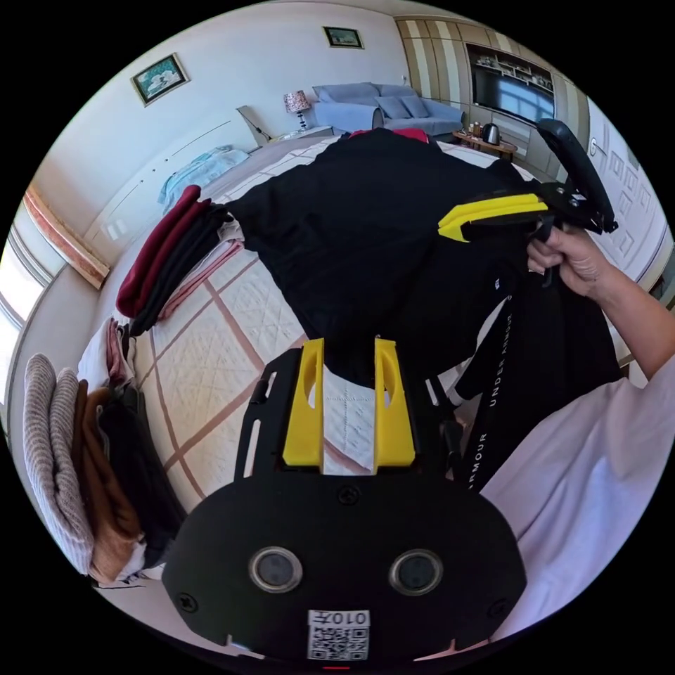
Operator: Ranking pixel <242, 327> and pixel <455, 338> by distance from the camera, which comes out farther?
Robot: Pixel <242, 327>
Operator: Ranking pixel <224, 319> and pixel <425, 302> by distance from the camera, which comes out farther?
Robot: Pixel <224, 319>
Operator: Ranking pixel <175, 248> and pixel <240, 197> by distance from the camera, which comes out farther?
Robot: Pixel <240, 197>
Operator: What's the camera's distance to pixel <443, 266>? No need to be exact.
Robot: 24 cm
